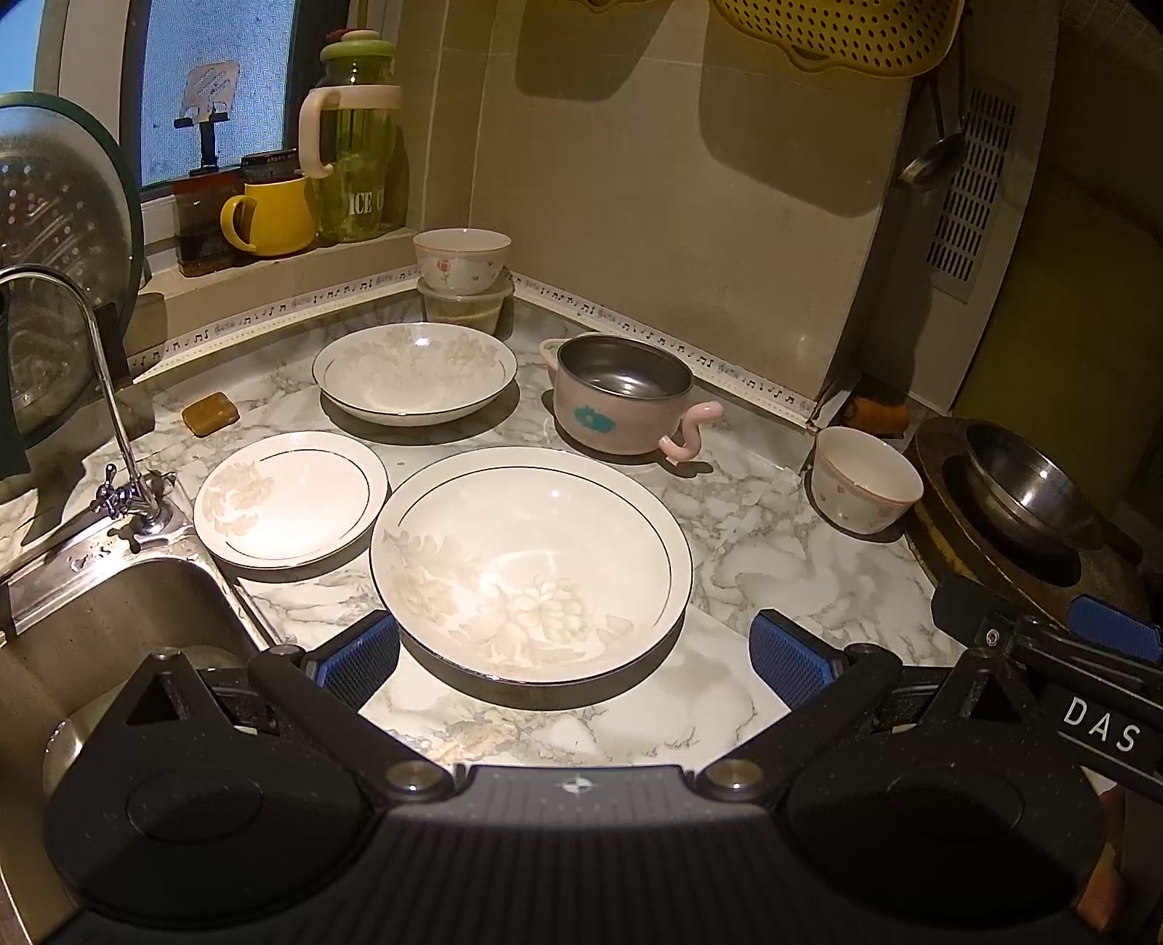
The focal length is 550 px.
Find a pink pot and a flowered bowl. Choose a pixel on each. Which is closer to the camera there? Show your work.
Pink pot: pixel (622, 397), depth ~ 43.1 cm
Flowered bowl: pixel (462, 260), depth ~ 53.7 cm
Compare the depths: 43.1 < 53.7
Closer to the camera: pink pot
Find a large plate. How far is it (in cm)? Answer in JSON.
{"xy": [531, 560], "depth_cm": 36.6}
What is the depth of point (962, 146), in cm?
31.4
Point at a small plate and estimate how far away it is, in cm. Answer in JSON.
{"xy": [291, 499], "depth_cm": 38.3}
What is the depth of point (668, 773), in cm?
6.0
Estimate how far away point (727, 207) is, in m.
0.449
